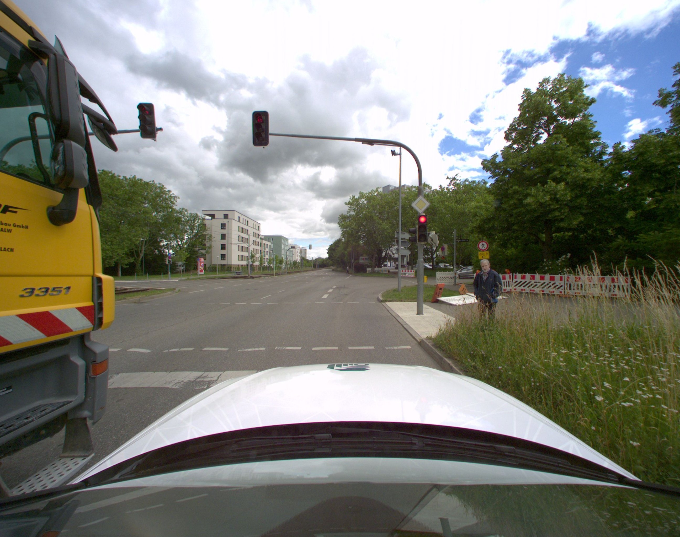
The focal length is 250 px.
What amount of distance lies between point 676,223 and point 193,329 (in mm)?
19264

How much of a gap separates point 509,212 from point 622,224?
4636 mm

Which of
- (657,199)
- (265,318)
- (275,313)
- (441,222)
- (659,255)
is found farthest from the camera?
(441,222)

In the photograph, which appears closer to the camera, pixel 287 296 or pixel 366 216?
pixel 287 296

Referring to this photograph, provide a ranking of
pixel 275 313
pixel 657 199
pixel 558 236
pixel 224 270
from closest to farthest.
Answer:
pixel 275 313 < pixel 657 199 < pixel 558 236 < pixel 224 270

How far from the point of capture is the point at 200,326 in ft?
22.4

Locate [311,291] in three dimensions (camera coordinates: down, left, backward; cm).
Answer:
(149, 201, -1539)

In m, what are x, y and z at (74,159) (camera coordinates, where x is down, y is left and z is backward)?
(-0.58, 1.46, -1.38)

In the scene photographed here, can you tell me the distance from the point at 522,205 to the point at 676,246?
19.1ft

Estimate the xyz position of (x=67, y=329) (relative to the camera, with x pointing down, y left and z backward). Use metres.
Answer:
(0.36, 1.62, -1.49)

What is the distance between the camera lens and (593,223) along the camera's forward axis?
14273 millimetres

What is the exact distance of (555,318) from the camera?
3575 mm

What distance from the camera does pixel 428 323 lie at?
6695mm

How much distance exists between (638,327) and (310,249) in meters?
51.4

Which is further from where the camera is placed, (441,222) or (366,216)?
(366,216)

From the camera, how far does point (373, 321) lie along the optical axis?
7.26 metres

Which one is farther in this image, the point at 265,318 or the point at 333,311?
the point at 333,311

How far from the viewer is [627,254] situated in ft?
38.4

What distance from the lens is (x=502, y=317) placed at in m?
4.26

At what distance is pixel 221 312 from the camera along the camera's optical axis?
903 centimetres

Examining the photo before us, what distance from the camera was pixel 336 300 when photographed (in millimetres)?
11536

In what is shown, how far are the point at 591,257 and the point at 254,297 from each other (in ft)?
60.5

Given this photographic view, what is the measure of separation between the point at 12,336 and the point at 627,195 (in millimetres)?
17483
